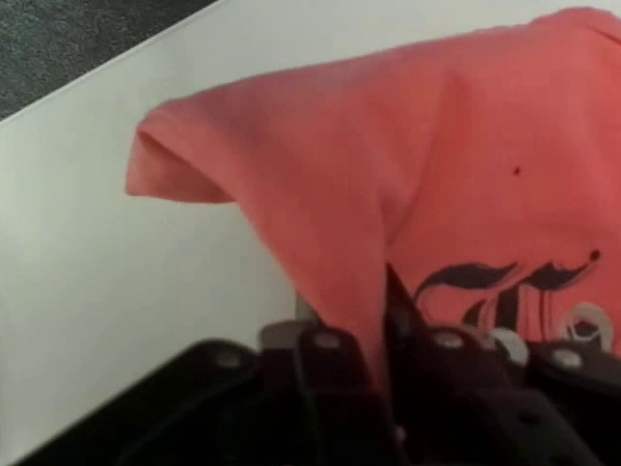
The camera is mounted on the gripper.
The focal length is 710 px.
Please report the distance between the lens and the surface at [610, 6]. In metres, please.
0.255 m.
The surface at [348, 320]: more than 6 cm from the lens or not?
Yes.
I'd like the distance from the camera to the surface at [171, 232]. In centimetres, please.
32.0 cm, roughly.
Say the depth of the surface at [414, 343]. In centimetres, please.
Somewhere near 13.3 cm.
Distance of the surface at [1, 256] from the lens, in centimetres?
The camera is 35.0 cm from the surface at [1, 256].
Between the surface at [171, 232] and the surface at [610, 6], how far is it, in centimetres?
Approximately 19.3 cm.
